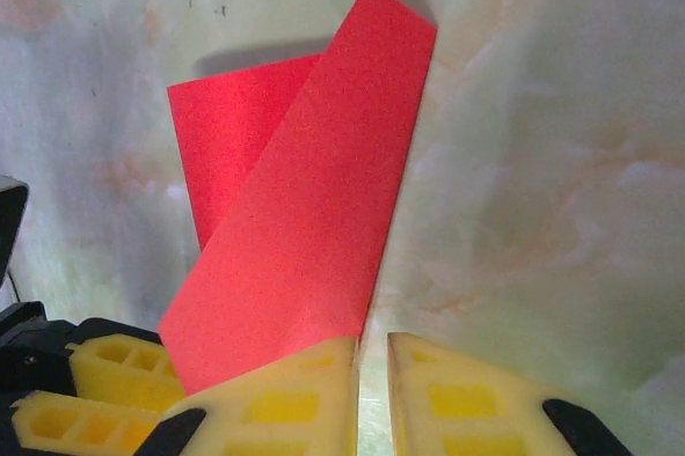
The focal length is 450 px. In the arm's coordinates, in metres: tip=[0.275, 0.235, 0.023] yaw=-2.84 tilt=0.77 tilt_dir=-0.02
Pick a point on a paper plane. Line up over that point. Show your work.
Paper plane: at (303, 213)
Going straight down, the gripper lands at: (404, 334)
Gap right in the picture: about -0.020 m
Gap up in the picture: about 0.027 m
Picture right, in the arm's axes = (cos(yaw), sin(yaw)) = (cos(-2.84), sin(-2.84)) = (-0.955, -0.297)
Picture up, in the arm's axes = (-sin(yaw), cos(yaw)) = (0.297, -0.955)
Move = gap right * picture right + gap up * picture up = -0.020 * (-0.955, -0.297) + 0.027 * (0.297, -0.955) = (0.027, -0.020) m
Goal = tip + move = (0.275, 0.235) + (0.027, -0.020) = (0.302, 0.215) m
Length of the move = sqrt(0.027^2 + (-0.020)^2) = 0.034 m
Lined up before moving (within 0.02 m)? 0.034 >= 0.02, so no
